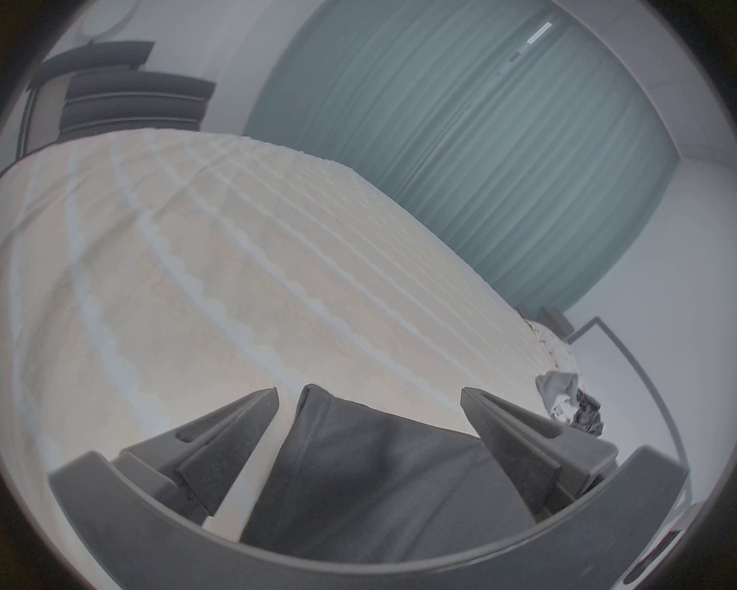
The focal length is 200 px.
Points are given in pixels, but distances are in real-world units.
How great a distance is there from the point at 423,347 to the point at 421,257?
36.6 cm

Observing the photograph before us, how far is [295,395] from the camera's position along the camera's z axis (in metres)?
0.125

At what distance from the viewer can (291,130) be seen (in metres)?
1.365

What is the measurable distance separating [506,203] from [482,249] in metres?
0.384

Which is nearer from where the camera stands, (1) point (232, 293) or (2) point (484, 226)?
(1) point (232, 293)

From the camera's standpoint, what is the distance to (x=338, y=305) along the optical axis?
21.6 centimetres

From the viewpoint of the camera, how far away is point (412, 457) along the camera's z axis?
126 mm

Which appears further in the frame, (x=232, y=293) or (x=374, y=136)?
(x=374, y=136)

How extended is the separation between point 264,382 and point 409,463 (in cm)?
12.2

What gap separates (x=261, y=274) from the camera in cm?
18.0

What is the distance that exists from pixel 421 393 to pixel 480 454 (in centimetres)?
9.8

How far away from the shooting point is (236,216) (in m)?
0.210

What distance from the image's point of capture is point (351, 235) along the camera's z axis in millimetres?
368

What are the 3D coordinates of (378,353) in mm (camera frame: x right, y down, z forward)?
(12, 59, 200)

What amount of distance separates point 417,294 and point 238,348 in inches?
11.90

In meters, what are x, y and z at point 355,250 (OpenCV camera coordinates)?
(-0.019, -0.077, 0.334)

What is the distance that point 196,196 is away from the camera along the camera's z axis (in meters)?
0.187

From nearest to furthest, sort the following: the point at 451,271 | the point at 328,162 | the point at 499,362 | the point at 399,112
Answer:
the point at 499,362 → the point at 451,271 → the point at 328,162 → the point at 399,112

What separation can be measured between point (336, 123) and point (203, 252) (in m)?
1.711

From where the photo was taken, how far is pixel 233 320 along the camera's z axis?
13.3cm

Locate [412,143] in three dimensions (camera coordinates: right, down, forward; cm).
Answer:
(32.5, -108.1, 118.8)

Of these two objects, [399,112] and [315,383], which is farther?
[399,112]

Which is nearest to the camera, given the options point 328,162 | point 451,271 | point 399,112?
point 451,271
